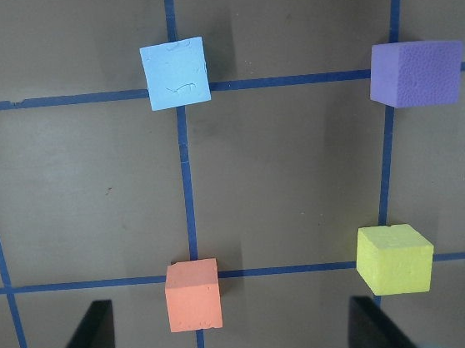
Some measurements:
The blue block @ <173, 65> lies to the gripper's left.
Measured from the camera, the blue block @ <173, 65> is 14.4 in away.
